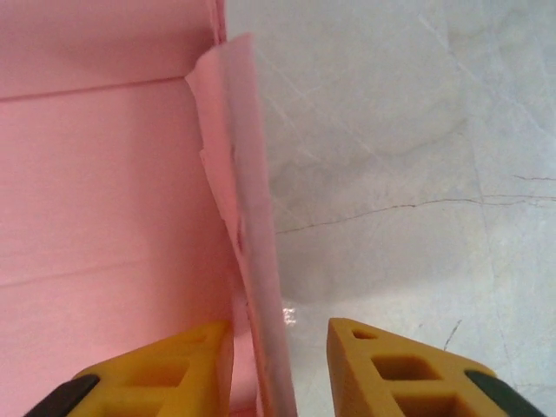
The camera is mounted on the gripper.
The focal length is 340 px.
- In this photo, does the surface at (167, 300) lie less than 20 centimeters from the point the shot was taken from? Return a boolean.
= true
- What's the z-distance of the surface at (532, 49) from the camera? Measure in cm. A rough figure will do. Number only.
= 9
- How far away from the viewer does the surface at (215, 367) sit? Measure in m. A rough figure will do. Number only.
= 0.07
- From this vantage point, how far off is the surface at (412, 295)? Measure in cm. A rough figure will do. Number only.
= 11
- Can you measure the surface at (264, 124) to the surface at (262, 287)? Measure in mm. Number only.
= 44
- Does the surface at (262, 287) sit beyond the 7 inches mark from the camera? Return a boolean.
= false
